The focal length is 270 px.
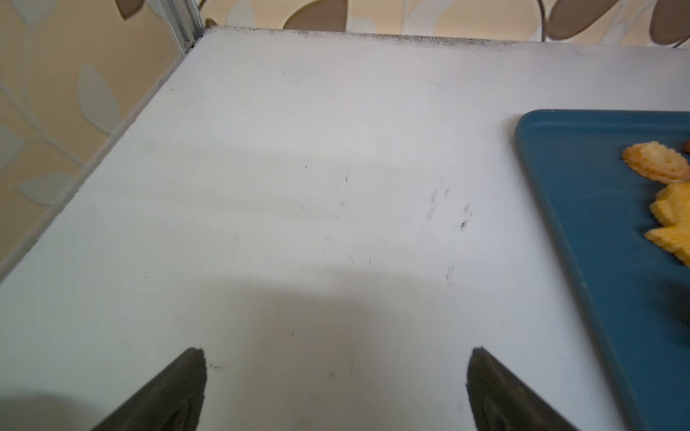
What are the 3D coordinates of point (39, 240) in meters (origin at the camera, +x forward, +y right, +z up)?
(0.195, -0.233, -0.018)

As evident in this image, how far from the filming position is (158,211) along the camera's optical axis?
0.209 metres

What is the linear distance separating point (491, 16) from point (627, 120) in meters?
0.210

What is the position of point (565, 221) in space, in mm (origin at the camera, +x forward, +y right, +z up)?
(192, 156, -4)

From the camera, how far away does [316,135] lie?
0.817 ft

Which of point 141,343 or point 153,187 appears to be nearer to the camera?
point 141,343

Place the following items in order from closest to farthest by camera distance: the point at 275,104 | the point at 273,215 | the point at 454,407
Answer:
1. the point at 454,407
2. the point at 273,215
3. the point at 275,104

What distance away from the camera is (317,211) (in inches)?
8.03

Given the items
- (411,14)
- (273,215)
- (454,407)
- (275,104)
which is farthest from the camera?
(411,14)

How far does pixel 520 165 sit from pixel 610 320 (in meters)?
0.117

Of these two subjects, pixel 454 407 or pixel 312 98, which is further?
pixel 312 98

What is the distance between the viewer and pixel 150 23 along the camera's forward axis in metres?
0.310

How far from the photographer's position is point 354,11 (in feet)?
1.194

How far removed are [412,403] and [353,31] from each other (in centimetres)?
41.2

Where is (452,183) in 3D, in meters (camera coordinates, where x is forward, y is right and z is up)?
(0.216, 0.086, 0.024)

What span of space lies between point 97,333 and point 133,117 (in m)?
0.245

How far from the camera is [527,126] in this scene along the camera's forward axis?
0.245 m

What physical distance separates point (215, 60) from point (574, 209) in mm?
397

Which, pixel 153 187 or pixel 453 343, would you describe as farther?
pixel 153 187

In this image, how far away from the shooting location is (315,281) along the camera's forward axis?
6.92 inches

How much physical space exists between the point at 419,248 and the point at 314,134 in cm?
13.9

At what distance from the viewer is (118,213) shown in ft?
0.687

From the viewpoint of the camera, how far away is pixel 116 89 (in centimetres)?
28.1
